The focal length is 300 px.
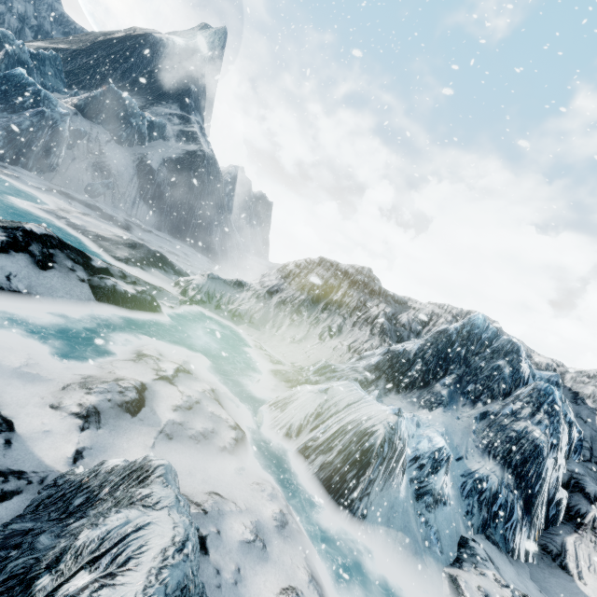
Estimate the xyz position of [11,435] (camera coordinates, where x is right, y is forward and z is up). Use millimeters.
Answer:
(-2727, 2838, -1299)

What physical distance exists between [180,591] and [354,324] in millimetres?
12510

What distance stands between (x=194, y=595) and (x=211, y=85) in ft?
211

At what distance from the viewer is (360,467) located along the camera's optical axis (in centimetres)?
500

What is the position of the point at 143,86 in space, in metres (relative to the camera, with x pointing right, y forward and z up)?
(-21.24, 40.81, 29.02)

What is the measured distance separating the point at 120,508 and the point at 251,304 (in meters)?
11.6

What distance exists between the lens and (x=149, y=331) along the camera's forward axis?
7.69 m

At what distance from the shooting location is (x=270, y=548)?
3.27 metres

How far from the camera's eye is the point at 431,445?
261 inches

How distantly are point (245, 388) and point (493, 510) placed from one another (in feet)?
19.7

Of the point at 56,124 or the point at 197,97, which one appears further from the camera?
the point at 197,97

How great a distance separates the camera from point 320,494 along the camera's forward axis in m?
4.85

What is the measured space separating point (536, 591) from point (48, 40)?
6118 centimetres

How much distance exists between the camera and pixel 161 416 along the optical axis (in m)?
4.29

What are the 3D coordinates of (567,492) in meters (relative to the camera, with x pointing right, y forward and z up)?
(6.60, 7.32, -4.77)

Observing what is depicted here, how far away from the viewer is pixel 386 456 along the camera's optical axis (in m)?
5.23

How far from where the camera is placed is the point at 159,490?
202cm

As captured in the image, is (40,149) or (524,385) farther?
(40,149)

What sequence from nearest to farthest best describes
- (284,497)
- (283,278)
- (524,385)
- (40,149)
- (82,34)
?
(284,497) → (524,385) → (283,278) → (40,149) → (82,34)

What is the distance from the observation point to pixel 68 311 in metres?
6.11

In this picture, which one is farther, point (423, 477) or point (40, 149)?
point (40, 149)

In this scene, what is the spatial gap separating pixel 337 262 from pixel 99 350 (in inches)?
473

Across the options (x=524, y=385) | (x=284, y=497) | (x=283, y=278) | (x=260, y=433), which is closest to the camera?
(x=284, y=497)
